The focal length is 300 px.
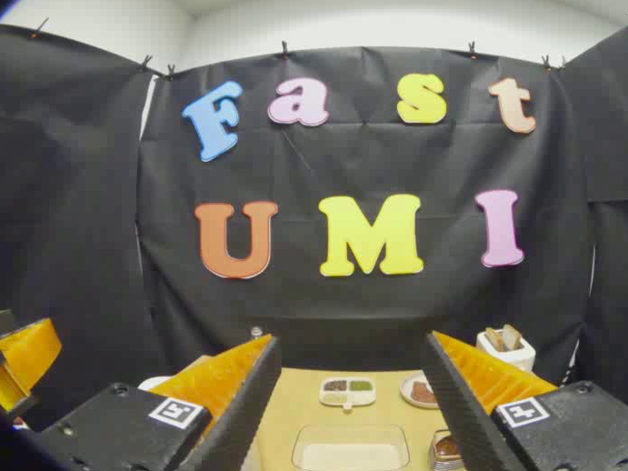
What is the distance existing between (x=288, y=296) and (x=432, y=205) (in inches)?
25.19

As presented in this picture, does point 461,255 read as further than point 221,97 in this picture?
No

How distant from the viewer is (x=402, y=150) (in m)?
1.009

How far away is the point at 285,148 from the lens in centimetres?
106.4

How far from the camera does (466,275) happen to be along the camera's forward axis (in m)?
0.937

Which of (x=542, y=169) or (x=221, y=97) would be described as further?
(x=221, y=97)

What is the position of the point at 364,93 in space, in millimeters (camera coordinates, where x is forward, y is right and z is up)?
(1032, 189, 649)

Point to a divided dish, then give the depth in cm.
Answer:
[347, 388], 76.7 cm

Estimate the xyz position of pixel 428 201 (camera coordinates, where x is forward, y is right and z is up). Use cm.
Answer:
(98.9, 41.2, 13.9)

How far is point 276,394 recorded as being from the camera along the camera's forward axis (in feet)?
2.509

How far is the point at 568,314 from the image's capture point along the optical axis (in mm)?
823

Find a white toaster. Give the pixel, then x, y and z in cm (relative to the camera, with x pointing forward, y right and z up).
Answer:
(507, 346), at (64.1, 53.8, -37.3)

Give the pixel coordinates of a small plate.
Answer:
(420, 391)

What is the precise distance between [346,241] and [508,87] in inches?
42.45

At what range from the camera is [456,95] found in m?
0.977

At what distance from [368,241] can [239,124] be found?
73.3cm

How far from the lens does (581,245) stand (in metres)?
0.820

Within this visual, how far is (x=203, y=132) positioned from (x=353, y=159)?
621 mm

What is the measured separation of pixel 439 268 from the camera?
3.148ft
